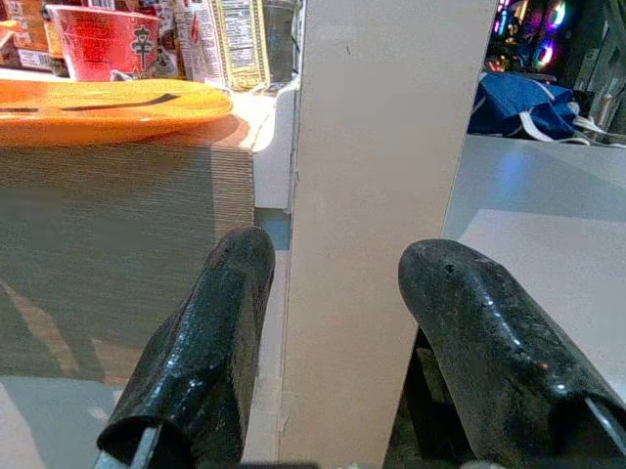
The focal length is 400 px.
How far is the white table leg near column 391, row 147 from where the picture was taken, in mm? about 227 millimeters
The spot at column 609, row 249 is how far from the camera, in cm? about 34.7 centimeters
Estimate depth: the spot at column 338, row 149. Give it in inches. about 9.1 inches
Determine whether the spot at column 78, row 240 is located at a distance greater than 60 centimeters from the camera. no
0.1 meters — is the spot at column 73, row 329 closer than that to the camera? no
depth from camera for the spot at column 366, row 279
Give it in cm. about 26.9 centimeters
